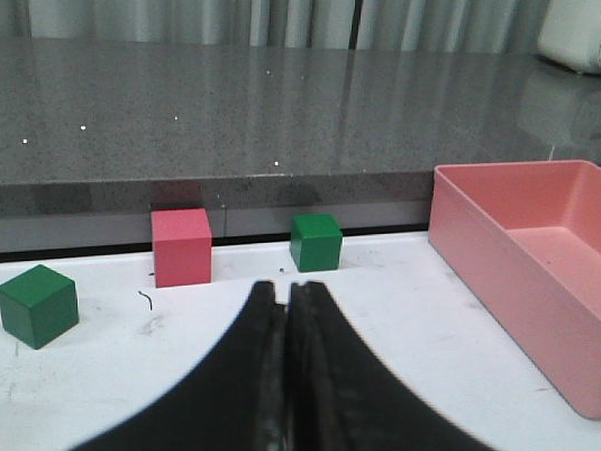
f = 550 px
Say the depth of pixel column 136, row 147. 67 cm
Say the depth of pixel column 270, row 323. 10 cm
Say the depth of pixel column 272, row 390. 8 cm
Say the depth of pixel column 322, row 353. 9 cm
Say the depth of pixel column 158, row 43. 112 cm
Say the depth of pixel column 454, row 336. 57 cm
